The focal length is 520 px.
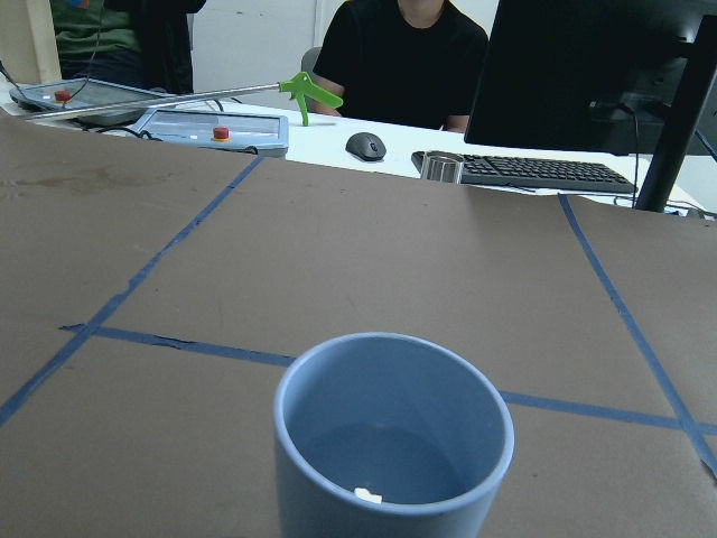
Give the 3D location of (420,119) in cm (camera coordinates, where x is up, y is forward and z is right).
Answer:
(42.9, 150.5, 17.6)

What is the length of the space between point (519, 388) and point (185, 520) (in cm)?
21.8

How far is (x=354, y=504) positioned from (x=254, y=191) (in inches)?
19.62

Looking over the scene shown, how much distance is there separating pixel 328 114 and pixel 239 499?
50.99 inches

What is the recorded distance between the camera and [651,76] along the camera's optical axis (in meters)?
0.733

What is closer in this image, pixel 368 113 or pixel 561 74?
pixel 561 74

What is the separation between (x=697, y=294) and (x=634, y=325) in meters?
0.113

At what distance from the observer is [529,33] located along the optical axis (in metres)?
0.667

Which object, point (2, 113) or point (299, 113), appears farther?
point (299, 113)

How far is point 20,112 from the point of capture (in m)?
1.089

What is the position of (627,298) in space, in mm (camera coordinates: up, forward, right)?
(-29, 470, 243)

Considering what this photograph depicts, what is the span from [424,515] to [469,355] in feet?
0.798

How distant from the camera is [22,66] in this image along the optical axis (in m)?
1.289

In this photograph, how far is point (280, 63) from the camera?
2.477 metres

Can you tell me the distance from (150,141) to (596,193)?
82.3cm

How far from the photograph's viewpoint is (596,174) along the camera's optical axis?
1.087 meters

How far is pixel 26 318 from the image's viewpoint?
1.155 feet

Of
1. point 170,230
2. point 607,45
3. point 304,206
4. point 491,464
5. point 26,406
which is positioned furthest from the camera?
point 607,45

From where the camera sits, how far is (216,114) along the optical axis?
1131 mm

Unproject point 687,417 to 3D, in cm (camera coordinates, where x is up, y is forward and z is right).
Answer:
(-9.9, 33.9, 21.5)

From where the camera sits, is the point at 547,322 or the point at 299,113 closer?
the point at 547,322

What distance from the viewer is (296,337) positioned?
368mm

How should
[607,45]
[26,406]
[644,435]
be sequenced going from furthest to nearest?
[607,45] → [644,435] → [26,406]
